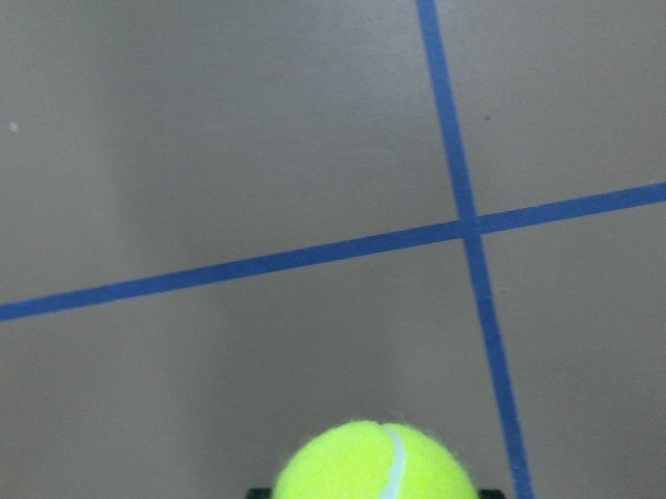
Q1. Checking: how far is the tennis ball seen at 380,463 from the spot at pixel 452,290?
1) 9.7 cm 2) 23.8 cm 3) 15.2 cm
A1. 3)

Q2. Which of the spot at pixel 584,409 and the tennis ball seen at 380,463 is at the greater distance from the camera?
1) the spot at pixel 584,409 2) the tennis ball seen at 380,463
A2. 1)

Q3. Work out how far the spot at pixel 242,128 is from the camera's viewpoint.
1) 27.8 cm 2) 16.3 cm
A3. 1)

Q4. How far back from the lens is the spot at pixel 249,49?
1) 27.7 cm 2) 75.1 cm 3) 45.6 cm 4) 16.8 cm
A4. 1)

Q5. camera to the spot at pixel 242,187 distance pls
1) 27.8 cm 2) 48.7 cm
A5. 1)

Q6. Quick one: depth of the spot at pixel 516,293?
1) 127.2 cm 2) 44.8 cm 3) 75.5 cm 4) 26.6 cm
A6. 4)

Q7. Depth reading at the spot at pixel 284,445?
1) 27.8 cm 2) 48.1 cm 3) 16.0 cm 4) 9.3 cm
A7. 1)

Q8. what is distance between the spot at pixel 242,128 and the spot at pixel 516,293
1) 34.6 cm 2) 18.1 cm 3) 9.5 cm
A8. 2)

